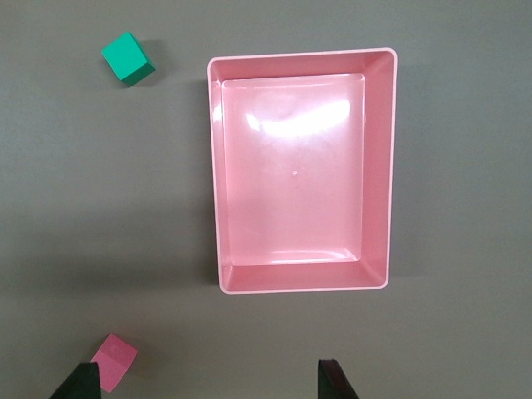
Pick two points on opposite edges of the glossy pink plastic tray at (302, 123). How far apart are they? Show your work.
Actual size ≈ 32.6 cm
Opposite edges: (301, 53), (314, 290)
Apparent size = √((314 − 301)² + (290 − 53)²) = 237 px
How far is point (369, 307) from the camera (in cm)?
64.0
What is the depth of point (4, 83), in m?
0.581
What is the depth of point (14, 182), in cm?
61.7
